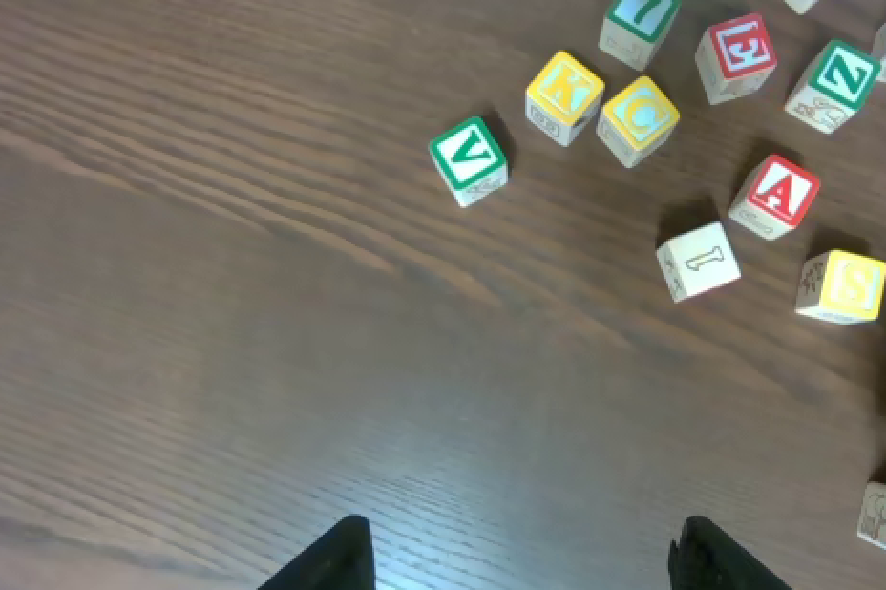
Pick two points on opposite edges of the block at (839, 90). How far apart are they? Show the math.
Actual size ≈ 3.3 cm
Edges: (807, 71), (862, 104)
Size in the image = √((862 - 807)² + (104 - 71)²) = 64 px
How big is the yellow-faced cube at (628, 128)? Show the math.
Actual size ≈ 3.8 cm
Edges: (608, 147), (665, 96)
Size in the image = √((665 - 608)² + (147 - 96)²) = 76 px
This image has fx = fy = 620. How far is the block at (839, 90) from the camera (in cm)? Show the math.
Depth = focal length · actual size / size in the image = 620 · 3.3 / 64 = 32.0 cm
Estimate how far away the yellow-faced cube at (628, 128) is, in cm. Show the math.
Depth = focal length · actual size / size in the image = 620 · 3.8 / 76 = 31.0 cm
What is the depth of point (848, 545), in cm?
32.8
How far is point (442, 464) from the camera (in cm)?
33.3
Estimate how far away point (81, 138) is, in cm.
34.8
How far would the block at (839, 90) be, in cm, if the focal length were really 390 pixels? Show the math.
Depth = focal length · actual size / size in the image = 390 · 3.3 / 64 = 20.1 cm
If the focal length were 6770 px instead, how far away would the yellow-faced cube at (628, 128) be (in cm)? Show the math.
Depth = focal length · actual size / size in the image = 6770 · 3.8 / 76 = 338.5 cm
